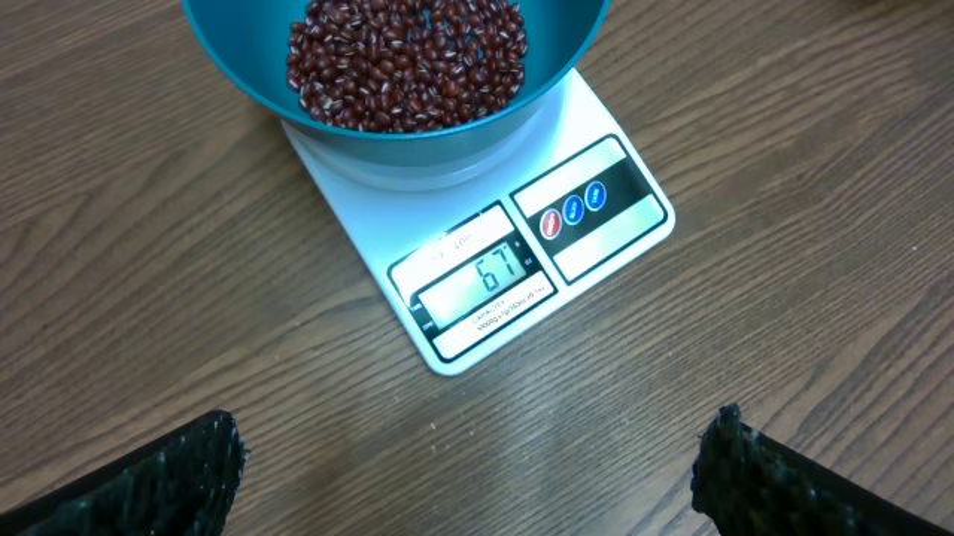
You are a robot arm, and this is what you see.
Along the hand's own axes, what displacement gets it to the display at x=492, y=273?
0.3 in to the right, 1.4 in down and 5.7 in forward
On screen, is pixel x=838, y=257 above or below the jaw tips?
above
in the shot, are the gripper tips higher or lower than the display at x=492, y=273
lower
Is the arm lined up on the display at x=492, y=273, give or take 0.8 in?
no
